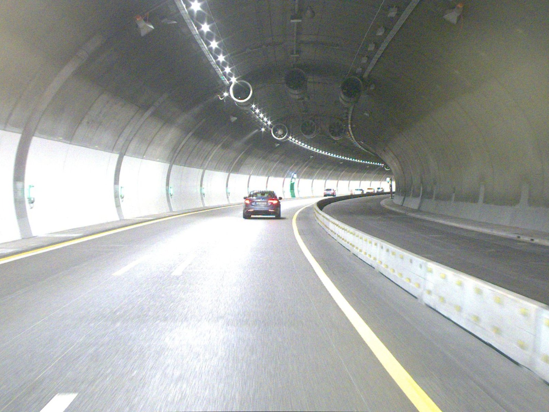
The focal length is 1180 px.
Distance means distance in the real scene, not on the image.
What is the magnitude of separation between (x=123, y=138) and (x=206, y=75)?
730 centimetres

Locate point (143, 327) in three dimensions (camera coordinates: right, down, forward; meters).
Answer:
(-1.43, 1.31, 12.78)

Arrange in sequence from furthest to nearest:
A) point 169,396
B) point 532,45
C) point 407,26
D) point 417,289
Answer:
point 407,26 > point 532,45 > point 417,289 > point 169,396

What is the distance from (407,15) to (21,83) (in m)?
16.5

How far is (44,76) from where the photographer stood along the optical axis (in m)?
31.3

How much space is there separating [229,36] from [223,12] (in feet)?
21.3

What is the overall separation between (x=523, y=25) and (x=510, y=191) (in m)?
16.7

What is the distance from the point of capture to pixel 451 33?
4108 centimetres

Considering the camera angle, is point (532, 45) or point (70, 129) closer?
point (532, 45)

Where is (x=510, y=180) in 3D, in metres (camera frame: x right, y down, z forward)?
(9.93, -1.09, 49.58)

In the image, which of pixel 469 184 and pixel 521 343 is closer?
pixel 521 343

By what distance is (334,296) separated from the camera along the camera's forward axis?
1633 cm

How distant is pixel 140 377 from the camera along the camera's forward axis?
9.36 m

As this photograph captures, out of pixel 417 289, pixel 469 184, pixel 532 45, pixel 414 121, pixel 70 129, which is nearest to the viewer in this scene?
pixel 417 289

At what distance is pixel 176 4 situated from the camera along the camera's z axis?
3614 centimetres

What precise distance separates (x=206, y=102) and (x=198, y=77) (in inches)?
413

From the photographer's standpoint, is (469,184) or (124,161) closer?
(124,161)

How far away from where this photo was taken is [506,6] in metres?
33.2

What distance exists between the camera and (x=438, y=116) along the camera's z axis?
62852 millimetres

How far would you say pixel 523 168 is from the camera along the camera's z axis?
46.5 meters

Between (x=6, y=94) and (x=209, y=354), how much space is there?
19.5m

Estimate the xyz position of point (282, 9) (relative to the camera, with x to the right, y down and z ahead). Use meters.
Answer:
(0.31, -7.27, 43.76)

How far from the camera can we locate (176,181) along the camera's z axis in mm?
73475
